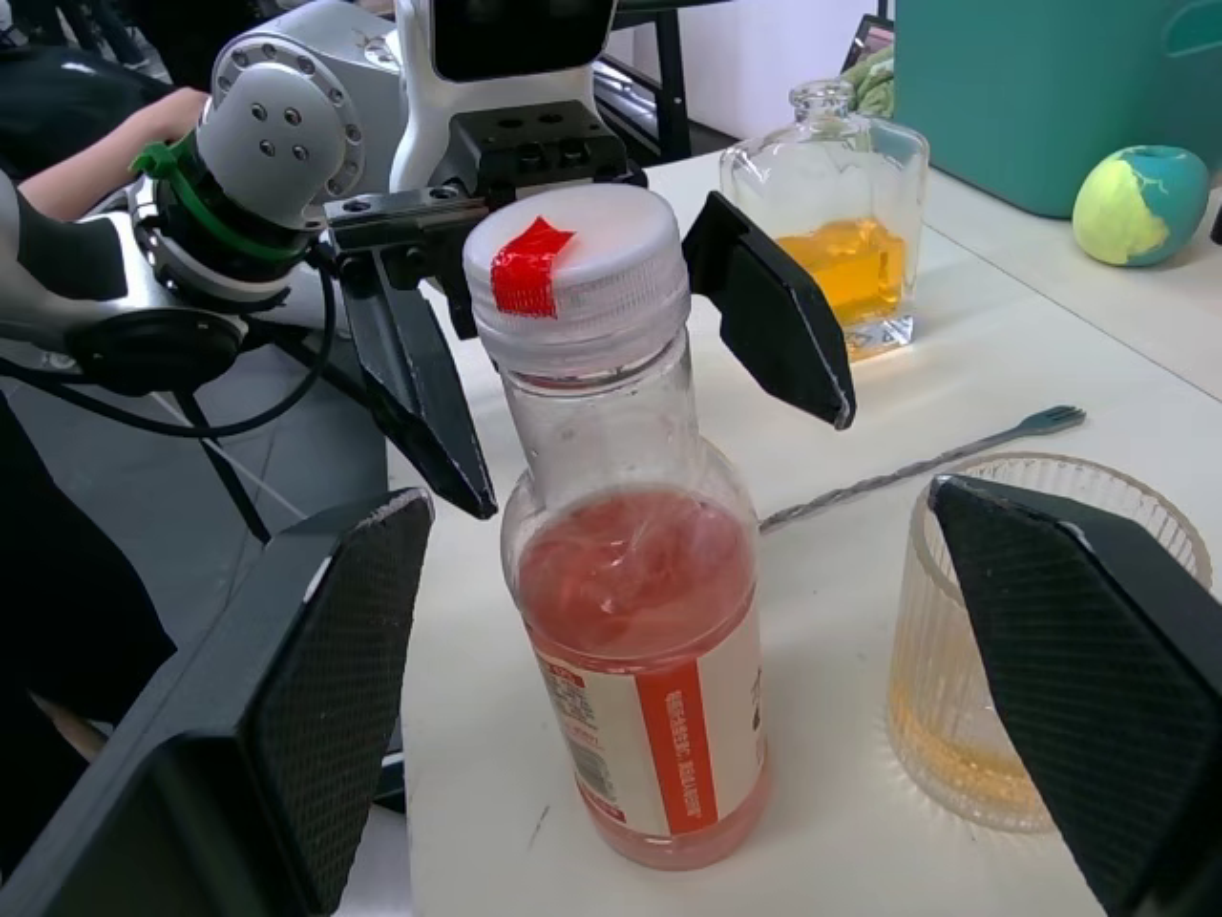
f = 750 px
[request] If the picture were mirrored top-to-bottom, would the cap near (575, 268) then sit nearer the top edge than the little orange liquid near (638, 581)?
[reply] No.
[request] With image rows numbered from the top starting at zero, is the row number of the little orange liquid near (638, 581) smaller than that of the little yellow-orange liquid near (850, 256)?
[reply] No.
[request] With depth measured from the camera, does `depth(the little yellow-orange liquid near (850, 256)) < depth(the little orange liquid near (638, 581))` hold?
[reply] No.
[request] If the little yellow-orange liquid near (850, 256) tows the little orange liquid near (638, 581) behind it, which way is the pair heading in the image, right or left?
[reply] Right.
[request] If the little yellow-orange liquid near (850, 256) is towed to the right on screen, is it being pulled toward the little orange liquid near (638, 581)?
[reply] No.
